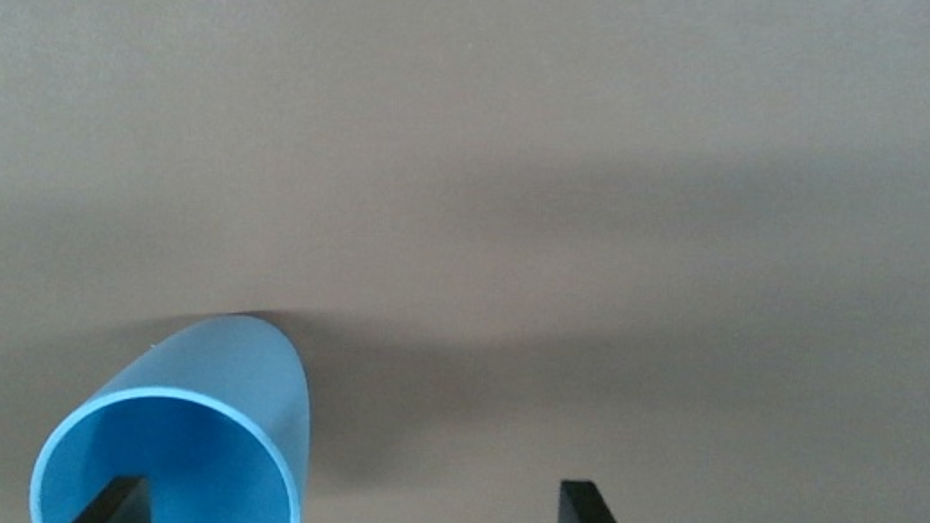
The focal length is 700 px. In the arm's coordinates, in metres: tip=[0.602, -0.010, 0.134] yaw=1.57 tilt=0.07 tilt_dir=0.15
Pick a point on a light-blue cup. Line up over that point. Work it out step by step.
Light-blue cup: at (209, 446)
Where the gripper would land: (375, 322)
Offset right in the picture ≈ -0.071 m
Offset up in the picture ≈ -0.050 m
Picture right, in the arm's axes = (cos(yaw), sin(yaw)) = (cos(1.57), sin(1.57)) = (0.001, 1.000)
Picture up, in the arm's axes = (-sin(yaw), cos(yaw)) = (-1.000, 0.001)
Move = offset right · picture right + offset up · picture up = -0.071 · (0.001, 1.000) + (-0.050) · (-1.000, 0.001) = (0.050, -0.071) m
New position = tip + move = (0.602, -0.010) + (0.050, -0.071) = (0.652, -0.081) m
Length of the move = √(0.050² + (-0.071)²) = 0.087 m
Lined up already (within 0.02 m)? 0.087 ≥ 0.02, so no
